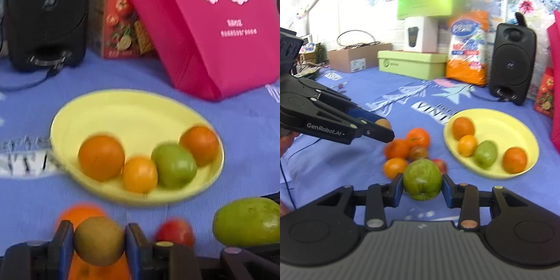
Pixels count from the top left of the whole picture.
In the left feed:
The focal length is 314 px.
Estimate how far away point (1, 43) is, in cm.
51.0
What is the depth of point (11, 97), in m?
0.396
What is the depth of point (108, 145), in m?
0.277
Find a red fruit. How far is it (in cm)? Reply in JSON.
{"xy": [173, 232], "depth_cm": 21.6}
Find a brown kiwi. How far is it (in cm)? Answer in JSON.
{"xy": [99, 241], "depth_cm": 13.8}
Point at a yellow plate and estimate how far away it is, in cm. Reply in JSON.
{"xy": [130, 117], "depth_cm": 38.6}
